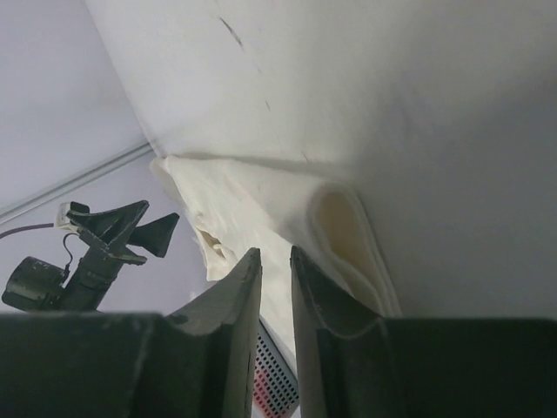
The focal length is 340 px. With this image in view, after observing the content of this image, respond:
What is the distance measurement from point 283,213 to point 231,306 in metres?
0.047

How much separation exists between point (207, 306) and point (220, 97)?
98 mm

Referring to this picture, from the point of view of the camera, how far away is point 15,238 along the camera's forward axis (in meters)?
0.835

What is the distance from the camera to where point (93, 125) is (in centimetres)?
70.6

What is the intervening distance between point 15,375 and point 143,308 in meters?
0.959

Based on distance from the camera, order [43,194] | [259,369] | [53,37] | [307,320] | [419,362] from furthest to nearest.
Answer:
[43,194] → [259,369] → [53,37] → [307,320] → [419,362]

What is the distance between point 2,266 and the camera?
82.0 centimetres

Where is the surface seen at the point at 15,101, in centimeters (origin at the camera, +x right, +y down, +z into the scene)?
(-39.9, -16.9, 50.7)

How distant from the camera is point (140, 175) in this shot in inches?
36.80

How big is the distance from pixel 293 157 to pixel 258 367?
683mm

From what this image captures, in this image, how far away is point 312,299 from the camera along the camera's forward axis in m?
0.088

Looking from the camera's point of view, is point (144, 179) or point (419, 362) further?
point (144, 179)

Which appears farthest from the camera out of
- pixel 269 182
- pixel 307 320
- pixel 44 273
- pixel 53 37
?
pixel 44 273

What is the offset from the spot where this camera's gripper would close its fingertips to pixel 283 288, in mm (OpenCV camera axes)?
(4, 30, 65)

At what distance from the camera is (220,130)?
17.9cm

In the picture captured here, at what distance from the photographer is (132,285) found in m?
0.895

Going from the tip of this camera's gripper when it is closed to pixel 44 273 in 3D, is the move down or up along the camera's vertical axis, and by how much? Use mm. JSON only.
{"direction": "down", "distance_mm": 70}

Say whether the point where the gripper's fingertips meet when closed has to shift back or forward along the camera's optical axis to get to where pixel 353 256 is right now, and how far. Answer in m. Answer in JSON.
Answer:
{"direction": "back", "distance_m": 0.047}

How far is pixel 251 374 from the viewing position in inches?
4.22

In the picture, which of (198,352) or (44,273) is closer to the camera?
(198,352)

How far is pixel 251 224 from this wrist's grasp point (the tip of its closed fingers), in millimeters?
58

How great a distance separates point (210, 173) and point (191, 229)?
758mm

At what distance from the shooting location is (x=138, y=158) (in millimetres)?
937

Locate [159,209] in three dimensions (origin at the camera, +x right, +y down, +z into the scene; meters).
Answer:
(-0.331, -0.012, 0.938)

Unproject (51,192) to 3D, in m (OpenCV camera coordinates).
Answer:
(-0.581, -0.055, 0.858)

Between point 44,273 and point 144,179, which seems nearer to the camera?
point 44,273

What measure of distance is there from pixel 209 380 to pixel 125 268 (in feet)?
3.079
